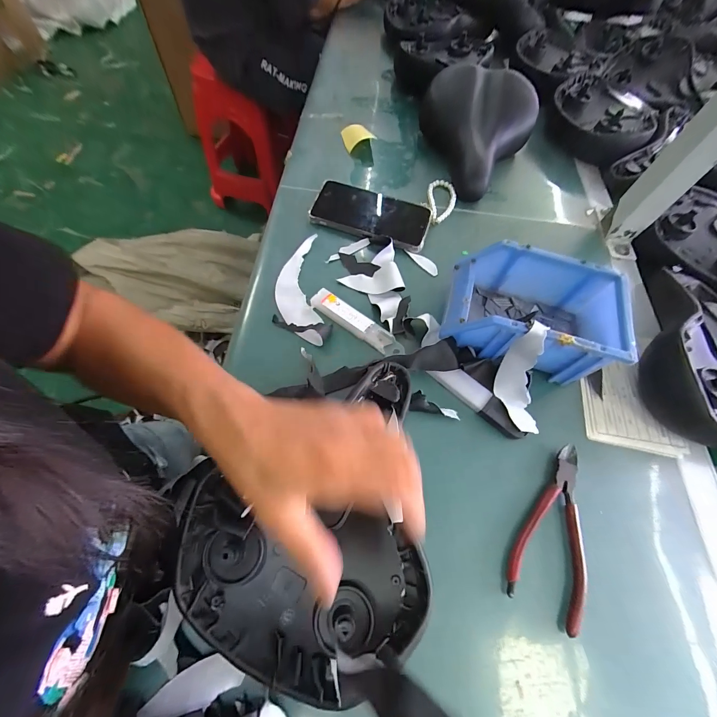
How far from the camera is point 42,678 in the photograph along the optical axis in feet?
0.448

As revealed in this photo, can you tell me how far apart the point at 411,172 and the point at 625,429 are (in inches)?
19.17

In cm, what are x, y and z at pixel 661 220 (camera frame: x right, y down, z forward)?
(45.1, -20.5, 48.6)

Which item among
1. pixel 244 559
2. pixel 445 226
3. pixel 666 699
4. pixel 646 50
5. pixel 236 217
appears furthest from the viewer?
pixel 236 217

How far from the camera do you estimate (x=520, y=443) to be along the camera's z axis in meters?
0.337

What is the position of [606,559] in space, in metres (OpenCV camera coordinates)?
(0.235, 0.191, 0.309)

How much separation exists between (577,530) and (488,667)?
140mm

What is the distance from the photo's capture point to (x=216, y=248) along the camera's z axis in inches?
35.35

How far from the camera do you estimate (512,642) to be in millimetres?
269

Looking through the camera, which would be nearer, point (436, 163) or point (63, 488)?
point (63, 488)

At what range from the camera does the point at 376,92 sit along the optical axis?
2.315ft

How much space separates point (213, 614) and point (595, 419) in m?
0.404

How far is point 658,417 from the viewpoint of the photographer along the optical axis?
14.39 inches

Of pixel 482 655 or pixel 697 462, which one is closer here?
pixel 482 655

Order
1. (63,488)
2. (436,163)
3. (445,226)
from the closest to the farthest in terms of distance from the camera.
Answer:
1. (63,488)
2. (445,226)
3. (436,163)

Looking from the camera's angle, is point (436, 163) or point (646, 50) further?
point (646, 50)

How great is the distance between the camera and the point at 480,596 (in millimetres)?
286

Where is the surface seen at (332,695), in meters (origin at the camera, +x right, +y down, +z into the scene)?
(-0.017, 0.217, 0.210)

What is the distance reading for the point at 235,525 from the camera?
9.06 inches

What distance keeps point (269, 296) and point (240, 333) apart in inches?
2.32

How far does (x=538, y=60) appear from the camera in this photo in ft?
2.427

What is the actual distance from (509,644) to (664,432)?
28.1 cm

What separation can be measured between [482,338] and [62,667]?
0.376 m
